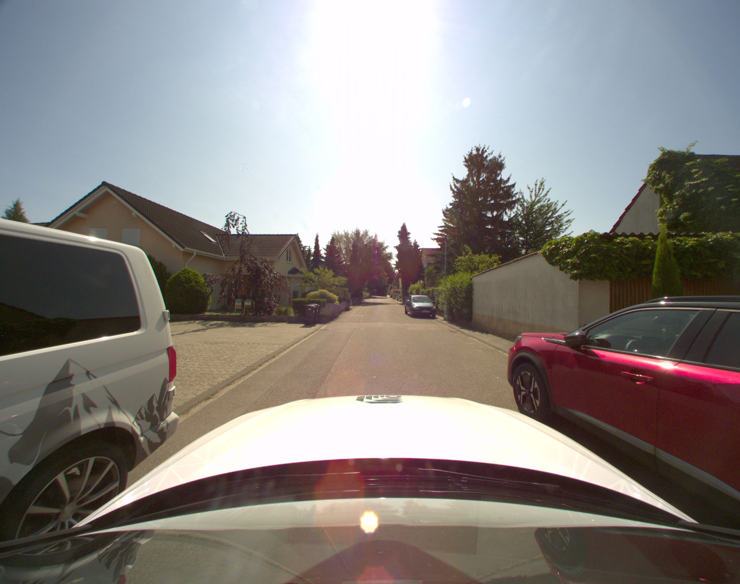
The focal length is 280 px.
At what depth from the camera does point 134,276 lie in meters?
2.05

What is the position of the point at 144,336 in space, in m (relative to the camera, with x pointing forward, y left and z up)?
(2.00, 1.67, -0.33)

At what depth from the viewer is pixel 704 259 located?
522cm

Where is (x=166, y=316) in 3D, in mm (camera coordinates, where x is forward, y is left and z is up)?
(2233, 1681, -209)

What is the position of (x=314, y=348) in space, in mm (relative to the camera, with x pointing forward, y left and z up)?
(7673, 1688, -1578)

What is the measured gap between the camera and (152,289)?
2153mm

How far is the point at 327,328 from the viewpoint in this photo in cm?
1221

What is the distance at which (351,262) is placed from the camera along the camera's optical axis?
132ft

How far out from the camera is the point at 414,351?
708cm

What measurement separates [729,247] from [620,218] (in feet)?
17.0

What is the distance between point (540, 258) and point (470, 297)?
5444 millimetres

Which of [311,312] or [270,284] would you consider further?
[270,284]

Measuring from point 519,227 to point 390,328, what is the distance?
24899 mm

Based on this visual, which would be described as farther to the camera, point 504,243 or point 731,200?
point 504,243

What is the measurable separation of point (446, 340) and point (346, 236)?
1546 inches

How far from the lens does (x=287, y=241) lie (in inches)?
931

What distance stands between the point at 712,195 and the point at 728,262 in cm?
275

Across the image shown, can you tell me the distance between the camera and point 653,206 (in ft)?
28.0

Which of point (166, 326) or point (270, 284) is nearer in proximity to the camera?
point (166, 326)

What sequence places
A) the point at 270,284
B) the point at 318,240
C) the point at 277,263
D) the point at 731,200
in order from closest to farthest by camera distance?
the point at 731,200 < the point at 270,284 < the point at 277,263 < the point at 318,240

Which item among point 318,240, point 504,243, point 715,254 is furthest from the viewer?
point 318,240

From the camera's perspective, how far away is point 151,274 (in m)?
2.19

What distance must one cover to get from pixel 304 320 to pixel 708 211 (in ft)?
47.3
